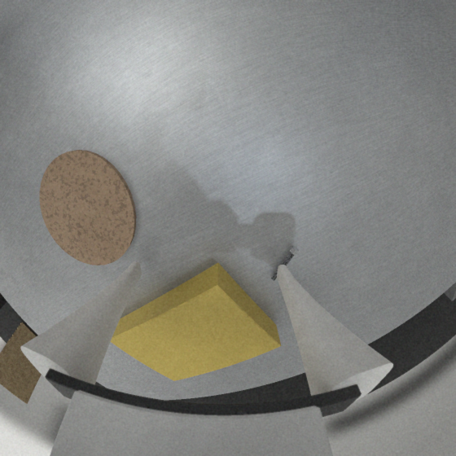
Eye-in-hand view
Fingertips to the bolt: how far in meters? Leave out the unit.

0.061

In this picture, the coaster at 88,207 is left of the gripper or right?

left

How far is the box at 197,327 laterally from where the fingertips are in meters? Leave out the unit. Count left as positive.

+0.010

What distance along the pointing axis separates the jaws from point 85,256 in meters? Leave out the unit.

0.007

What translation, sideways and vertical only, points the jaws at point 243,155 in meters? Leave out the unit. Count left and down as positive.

-0.025, -0.080

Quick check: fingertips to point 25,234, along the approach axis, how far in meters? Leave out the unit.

0.010

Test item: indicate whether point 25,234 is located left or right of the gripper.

left

